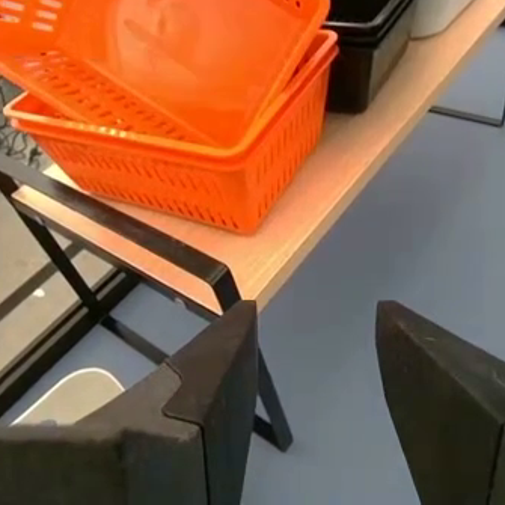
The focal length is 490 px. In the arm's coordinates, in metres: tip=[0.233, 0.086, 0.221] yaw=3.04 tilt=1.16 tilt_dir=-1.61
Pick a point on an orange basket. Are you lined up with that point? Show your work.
Orange basket: pixel (187, 153)
Where the gripper would land if lowered straight down: below the picture
Offset right in the picture ≈ -0.052 m
Offset up in the picture ≈ 0.112 m
Picture right, in the arm's axes = (cos(yaw), sin(yaw)) = (cos(3.04), sin(3.04)) = (-0.995, 0.101)
Picture up, in the arm's axes = (-sin(yaw), cos(yaw)) = (-0.101, -0.995)
Move = offset right · picture right + offset up · picture up = -0.052 · (-0.995, 0.101) + 0.112 · (-0.101, -0.995) = (0.040, -0.117) m
Target = tip + move = (0.233, 0.086) + (0.040, -0.117) = (0.273, -0.031) m
Distance to move = √(0.040² + (-0.117)²) = 0.124 m
Lined up (within 0.02 m)? 0.124 ≥ 0.02, so no
